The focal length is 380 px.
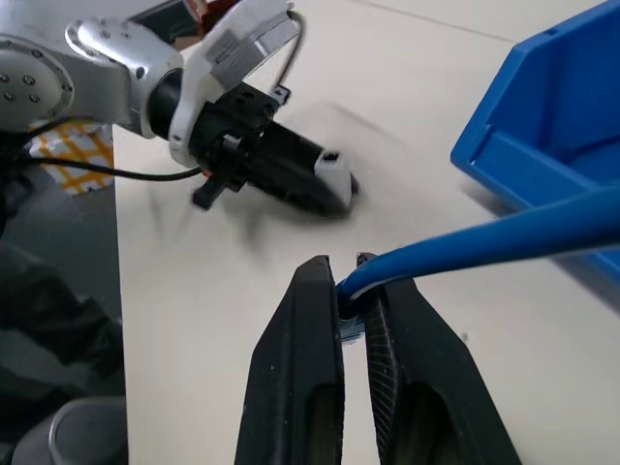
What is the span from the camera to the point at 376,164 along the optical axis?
0.281m

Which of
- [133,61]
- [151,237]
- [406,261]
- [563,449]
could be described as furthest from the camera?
[151,237]

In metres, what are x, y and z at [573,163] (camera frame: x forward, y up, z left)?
(0.235, 0.044, -0.167)

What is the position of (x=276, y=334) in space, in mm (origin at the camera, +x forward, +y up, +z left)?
(68, -18, 5)

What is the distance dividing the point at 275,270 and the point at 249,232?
4.3 centimetres

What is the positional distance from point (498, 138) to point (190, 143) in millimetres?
172

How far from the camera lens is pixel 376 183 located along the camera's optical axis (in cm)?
26.8

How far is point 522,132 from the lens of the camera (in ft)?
0.701

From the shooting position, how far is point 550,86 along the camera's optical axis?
0.204 metres

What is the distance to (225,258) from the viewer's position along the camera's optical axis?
260 millimetres

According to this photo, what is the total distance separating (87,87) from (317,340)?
0.783 feet

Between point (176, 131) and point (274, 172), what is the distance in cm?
6.2

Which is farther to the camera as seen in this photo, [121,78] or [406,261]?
[121,78]

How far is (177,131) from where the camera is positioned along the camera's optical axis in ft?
0.728

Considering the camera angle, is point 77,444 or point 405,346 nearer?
point 405,346

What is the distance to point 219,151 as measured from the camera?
8.92 inches

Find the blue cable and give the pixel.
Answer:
[483,240]

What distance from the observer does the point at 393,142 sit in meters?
0.291
